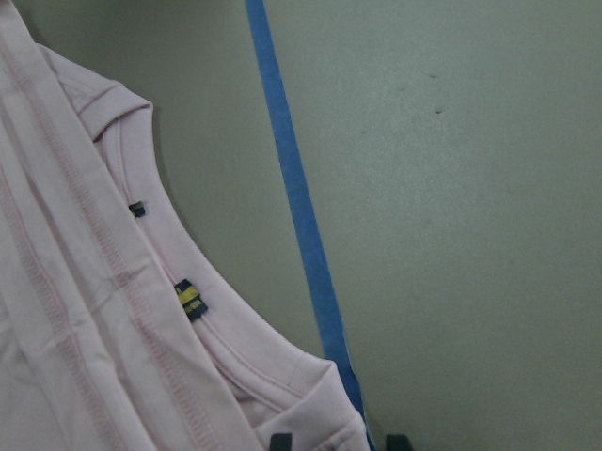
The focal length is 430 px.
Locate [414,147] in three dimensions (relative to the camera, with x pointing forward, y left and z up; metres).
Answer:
(0.203, -0.052, 0.036)

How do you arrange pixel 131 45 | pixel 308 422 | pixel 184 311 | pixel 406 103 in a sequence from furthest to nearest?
pixel 131 45 > pixel 406 103 > pixel 184 311 > pixel 308 422

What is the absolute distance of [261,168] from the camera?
203 mm

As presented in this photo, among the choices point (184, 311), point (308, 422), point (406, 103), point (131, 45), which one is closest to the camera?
point (308, 422)

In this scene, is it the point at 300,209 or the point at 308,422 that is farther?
the point at 300,209

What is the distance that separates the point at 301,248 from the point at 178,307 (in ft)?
0.19

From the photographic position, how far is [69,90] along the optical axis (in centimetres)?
22.6

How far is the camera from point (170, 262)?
0.618ft

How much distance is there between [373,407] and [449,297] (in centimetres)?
5.2

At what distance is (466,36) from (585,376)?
169 mm

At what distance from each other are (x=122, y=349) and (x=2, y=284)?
0.07 meters

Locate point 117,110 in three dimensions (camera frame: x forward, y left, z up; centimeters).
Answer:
(21.9, 9.3, 5.7)

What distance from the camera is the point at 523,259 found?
17.9 centimetres

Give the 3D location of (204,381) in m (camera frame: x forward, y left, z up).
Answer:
(0.168, 0.038, -0.061)

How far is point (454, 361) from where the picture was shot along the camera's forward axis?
166 mm

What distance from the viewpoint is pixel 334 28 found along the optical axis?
0.763ft

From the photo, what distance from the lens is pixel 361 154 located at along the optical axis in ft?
0.67

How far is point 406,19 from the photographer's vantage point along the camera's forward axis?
0.23 meters

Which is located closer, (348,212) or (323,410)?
(323,410)

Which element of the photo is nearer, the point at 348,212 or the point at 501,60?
the point at 348,212

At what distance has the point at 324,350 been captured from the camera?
0.560 ft

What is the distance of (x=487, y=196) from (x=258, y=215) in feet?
0.33

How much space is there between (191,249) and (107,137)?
76 millimetres
